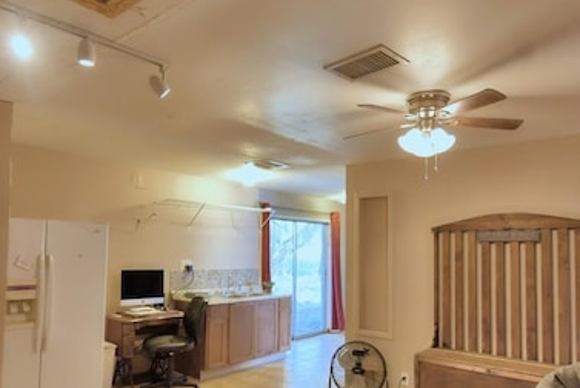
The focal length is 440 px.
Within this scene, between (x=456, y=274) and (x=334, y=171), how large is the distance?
1.86 meters

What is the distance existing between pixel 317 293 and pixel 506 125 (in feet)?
18.5

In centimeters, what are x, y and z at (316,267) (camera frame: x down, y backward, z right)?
(131, -775, 46)

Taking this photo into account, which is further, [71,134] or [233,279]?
[233,279]

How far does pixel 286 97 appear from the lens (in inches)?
108

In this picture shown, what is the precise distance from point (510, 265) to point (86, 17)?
3438 mm

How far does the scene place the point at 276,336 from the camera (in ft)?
18.5

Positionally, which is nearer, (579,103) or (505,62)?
(505,62)

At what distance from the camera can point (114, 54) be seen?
217 cm

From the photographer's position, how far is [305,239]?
7.58 meters

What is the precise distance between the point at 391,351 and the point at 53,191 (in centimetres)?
362

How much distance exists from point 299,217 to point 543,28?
17.7ft

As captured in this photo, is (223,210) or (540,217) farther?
(223,210)

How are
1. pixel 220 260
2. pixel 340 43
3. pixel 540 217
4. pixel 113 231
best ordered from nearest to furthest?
pixel 340 43
pixel 540 217
pixel 113 231
pixel 220 260

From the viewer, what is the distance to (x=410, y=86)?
2.56 m

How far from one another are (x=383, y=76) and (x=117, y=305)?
12.1 feet

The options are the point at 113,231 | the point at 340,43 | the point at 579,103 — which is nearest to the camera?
the point at 340,43

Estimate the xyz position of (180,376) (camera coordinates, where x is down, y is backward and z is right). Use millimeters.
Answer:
(1969, -4593, -1178)

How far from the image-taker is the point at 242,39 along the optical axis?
201 centimetres

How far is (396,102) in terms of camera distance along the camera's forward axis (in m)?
2.83

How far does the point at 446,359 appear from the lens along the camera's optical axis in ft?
11.4

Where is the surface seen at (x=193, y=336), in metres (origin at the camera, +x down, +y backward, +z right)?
(1.45, -4.38, -0.99)

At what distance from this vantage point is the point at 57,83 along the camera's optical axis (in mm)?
2552
